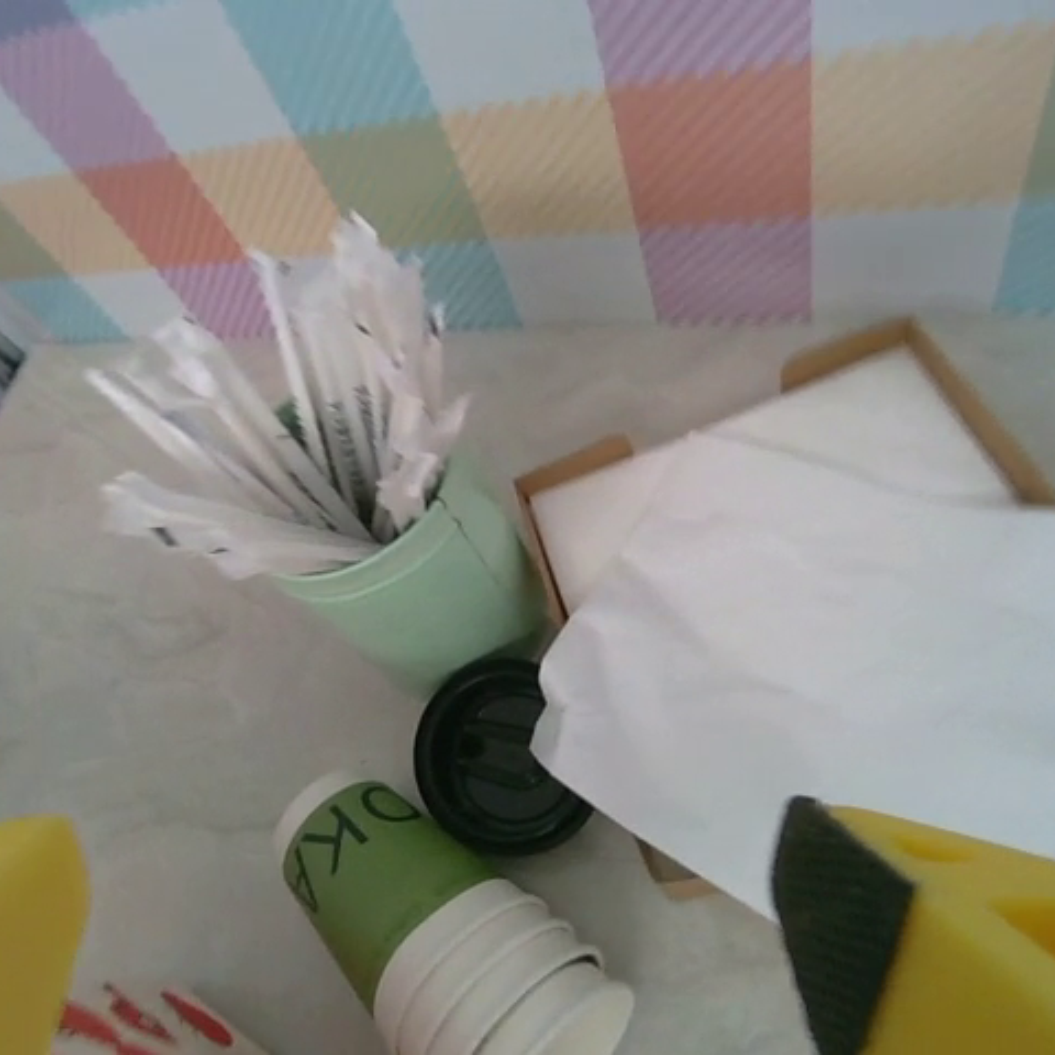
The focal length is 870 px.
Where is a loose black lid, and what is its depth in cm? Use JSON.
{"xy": [493, 752], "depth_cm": 42.1}
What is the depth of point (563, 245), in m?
0.50
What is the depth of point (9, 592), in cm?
63.7
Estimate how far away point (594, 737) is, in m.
0.36
